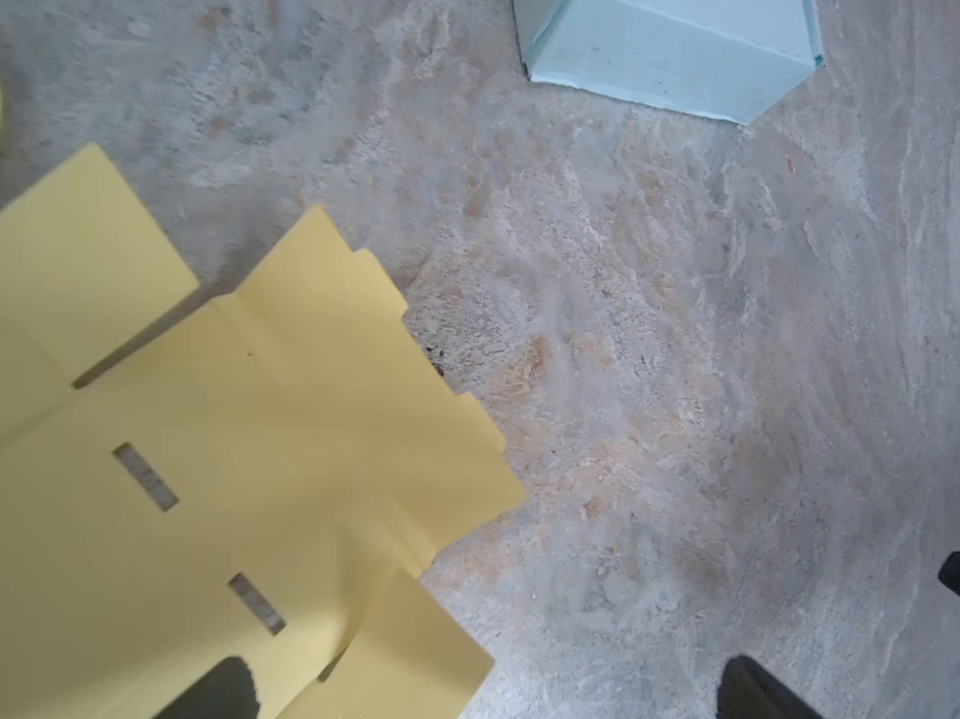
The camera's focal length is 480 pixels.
| distance, fingertips to the light blue box at pixel (679, 25) | 23.8 centimetres |
